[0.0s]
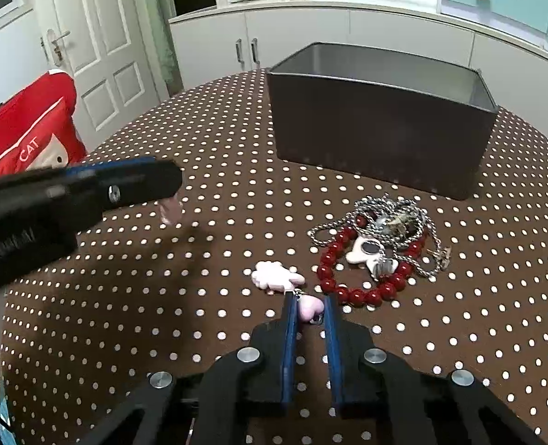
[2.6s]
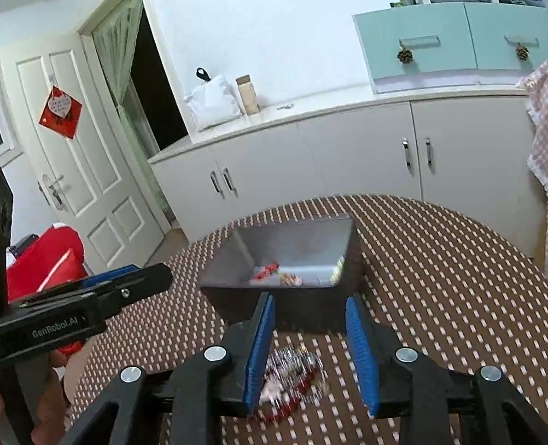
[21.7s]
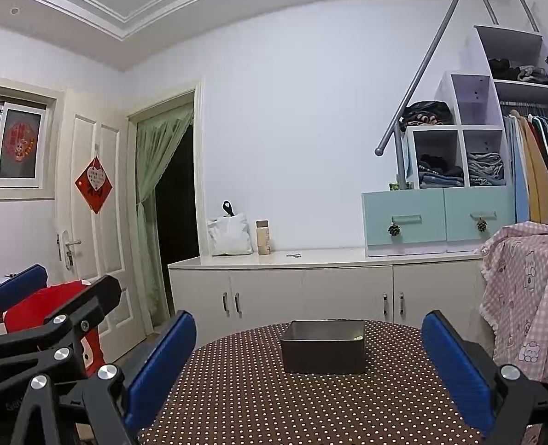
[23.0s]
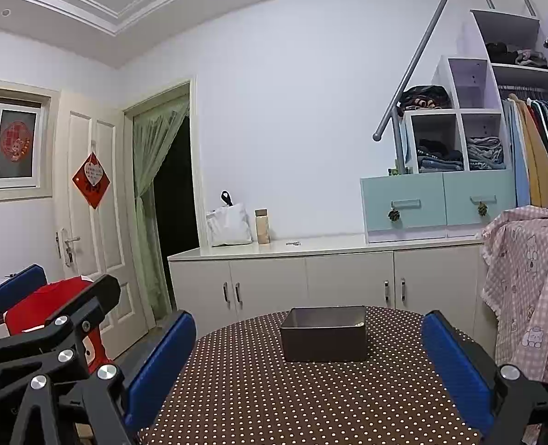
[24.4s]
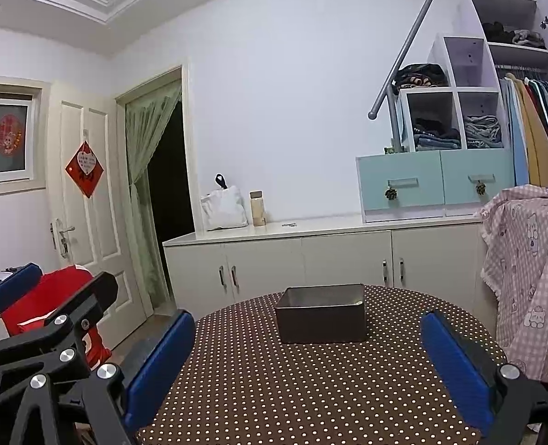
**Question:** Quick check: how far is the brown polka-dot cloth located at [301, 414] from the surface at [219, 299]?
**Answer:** 1156 mm

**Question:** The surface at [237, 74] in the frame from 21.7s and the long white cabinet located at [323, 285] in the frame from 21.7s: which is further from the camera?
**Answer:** the surface at [237, 74] in the frame from 21.7s

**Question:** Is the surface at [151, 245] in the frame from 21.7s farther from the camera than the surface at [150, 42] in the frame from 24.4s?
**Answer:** yes

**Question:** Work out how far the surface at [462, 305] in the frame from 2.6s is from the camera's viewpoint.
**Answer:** 205 mm

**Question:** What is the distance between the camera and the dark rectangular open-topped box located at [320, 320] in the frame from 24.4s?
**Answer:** 421 mm

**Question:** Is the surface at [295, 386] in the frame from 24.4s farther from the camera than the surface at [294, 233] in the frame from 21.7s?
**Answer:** no

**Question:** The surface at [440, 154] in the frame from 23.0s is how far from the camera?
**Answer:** 1096 mm

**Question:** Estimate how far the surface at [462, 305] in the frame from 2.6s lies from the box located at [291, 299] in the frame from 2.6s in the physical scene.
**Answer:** 152 mm

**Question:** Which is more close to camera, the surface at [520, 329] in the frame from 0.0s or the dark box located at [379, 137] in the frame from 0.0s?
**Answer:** the surface at [520, 329] in the frame from 0.0s

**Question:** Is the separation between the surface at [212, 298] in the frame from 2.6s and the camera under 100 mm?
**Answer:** no

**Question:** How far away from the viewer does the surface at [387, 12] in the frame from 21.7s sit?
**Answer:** 1448 mm

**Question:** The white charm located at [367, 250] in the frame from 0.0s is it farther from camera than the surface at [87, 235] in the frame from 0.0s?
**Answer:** no

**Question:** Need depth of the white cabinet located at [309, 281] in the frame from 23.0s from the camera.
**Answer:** 1202 mm

